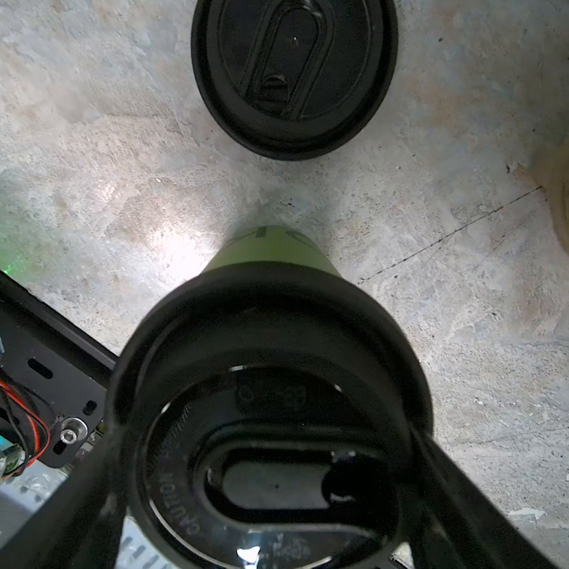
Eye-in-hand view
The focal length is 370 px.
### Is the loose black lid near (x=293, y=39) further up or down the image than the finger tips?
up

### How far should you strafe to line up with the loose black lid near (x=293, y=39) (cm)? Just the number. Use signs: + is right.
1.4

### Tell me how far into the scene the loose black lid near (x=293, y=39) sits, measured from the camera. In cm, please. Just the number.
14.7

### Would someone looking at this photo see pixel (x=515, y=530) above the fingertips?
no

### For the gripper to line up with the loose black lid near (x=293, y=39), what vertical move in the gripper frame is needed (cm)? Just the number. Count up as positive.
8.8

